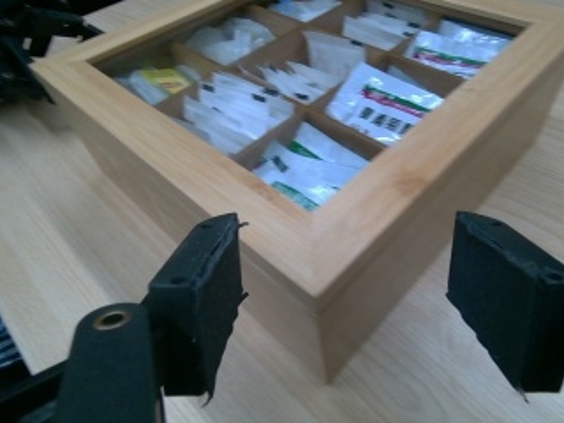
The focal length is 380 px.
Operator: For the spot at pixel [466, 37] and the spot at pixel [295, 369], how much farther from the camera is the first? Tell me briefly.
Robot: Estimated 4.3 centimeters.
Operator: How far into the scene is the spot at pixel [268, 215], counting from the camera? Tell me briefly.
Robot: 13.5 centimeters from the camera.
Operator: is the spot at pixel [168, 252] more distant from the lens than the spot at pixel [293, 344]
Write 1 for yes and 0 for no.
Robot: 1
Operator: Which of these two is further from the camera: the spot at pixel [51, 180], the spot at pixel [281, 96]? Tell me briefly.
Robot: The spot at pixel [51, 180] is the farther one.
